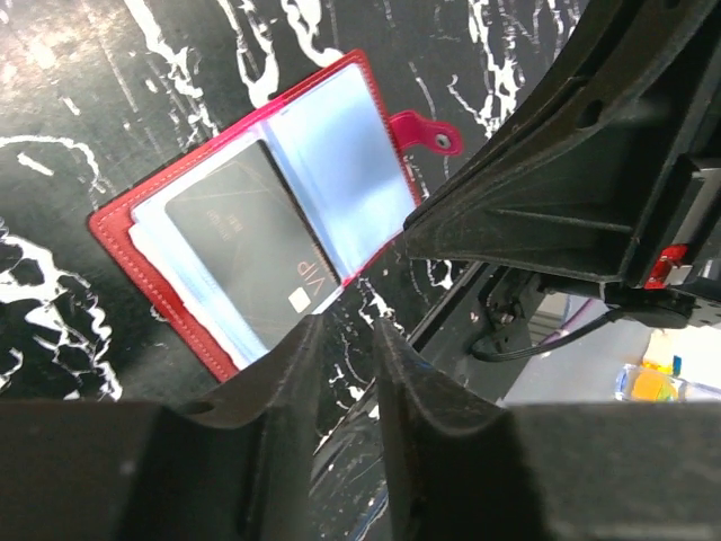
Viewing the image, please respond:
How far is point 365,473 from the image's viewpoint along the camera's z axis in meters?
0.30

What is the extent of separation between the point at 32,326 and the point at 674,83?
0.22 m

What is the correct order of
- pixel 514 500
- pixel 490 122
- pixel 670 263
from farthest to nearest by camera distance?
pixel 490 122, pixel 670 263, pixel 514 500

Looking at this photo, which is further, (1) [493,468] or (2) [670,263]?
(2) [670,263]

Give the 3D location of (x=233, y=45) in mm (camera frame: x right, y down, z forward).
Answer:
(-52, -100, 192)

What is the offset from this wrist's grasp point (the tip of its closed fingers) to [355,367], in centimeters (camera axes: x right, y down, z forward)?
(0.4, 3.9, 12.2)

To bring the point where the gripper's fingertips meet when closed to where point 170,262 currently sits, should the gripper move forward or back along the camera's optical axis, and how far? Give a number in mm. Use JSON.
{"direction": "forward", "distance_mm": 29}

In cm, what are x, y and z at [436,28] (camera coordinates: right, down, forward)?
(5.3, -15.4, 27.4)

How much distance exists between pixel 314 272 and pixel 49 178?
0.384 ft

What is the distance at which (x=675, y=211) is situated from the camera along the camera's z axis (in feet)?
0.45

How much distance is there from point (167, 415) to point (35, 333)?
0.16 meters

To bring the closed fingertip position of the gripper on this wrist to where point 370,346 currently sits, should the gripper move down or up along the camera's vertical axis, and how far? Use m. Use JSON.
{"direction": "down", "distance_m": 0.027}

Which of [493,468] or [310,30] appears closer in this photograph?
[493,468]

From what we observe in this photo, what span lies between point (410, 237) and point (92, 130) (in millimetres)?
126

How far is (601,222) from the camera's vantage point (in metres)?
0.15

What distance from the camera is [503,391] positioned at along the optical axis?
404 millimetres

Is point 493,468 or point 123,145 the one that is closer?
point 493,468

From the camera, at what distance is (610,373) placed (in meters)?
0.61

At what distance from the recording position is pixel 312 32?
0.22 meters

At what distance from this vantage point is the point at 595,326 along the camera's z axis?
0.34 m

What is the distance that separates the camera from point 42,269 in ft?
0.52

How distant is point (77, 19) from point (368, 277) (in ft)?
0.59

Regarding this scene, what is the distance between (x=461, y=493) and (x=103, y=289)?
6.51 inches

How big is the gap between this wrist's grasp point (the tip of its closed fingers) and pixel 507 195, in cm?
7.4

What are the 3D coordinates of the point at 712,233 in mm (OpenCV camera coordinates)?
(115, -13, 139)

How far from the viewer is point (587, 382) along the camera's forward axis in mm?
557

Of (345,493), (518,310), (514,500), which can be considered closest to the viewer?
(514,500)
